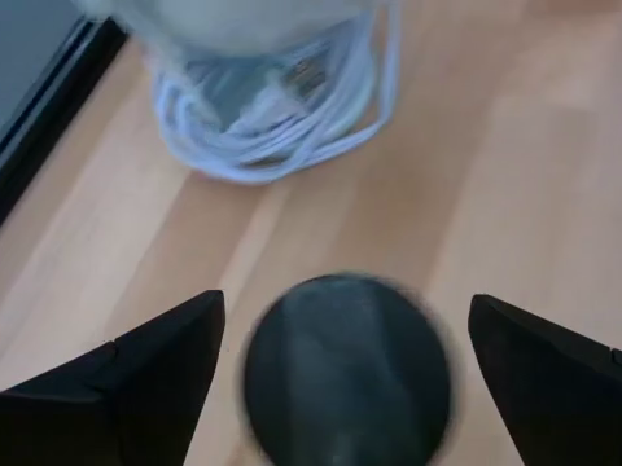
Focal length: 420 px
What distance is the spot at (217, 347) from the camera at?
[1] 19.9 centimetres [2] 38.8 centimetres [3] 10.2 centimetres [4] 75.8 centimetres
[3] 10.2 centimetres
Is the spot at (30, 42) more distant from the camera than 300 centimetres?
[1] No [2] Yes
[1] No
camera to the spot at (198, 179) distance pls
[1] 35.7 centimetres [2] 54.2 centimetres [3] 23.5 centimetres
[3] 23.5 centimetres
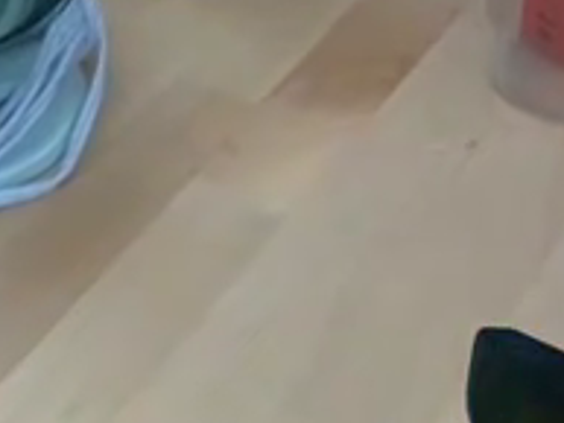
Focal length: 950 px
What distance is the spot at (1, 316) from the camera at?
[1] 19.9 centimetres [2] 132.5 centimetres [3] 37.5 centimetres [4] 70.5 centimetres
[3] 37.5 centimetres
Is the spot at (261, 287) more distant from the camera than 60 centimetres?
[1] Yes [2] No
[2] No
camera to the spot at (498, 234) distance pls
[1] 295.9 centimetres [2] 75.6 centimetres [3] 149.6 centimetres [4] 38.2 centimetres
[4] 38.2 centimetres
